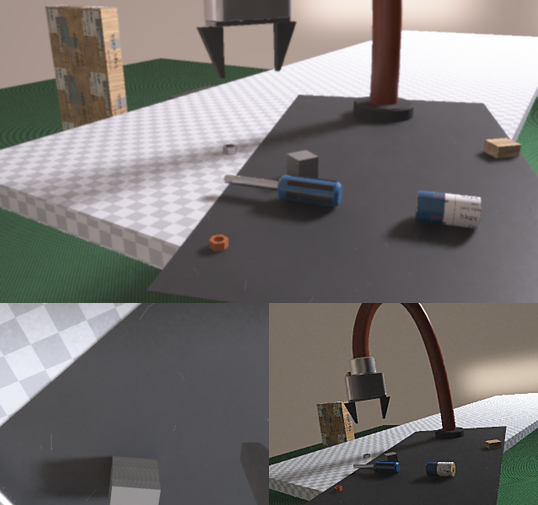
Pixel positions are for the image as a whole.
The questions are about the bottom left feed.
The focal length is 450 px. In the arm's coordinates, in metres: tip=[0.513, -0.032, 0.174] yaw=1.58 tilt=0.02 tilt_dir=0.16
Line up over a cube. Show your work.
Cube: at (133, 492)
Going straight down, the gripper lands at: (117, 327)
Offset right in the picture: about 0.008 m
Offset up in the picture: about -0.077 m
Picture right, in the arm's axes = (cos(yaw), sin(yaw)) = (cos(1.58), sin(1.58)) = (-0.009, 1.000)
Picture up, in the arm's axes = (-sin(yaw), cos(yaw)) = (-1.000, -0.009)
Move = offset right * picture right + offset up * picture up = 0.008 * (-0.009, 1.000) + (-0.077) * (-1.000, -0.009) = (0.077, 0.009) m
Goal = tip + move = (0.513, -0.032) + (0.077, 0.009) = (0.590, -0.023) m
Distance to move = sqrt(0.077^2 + 0.009^2) = 0.078 m
Lined up to begin with (within 0.02 m)? 0.078 >= 0.02, so no
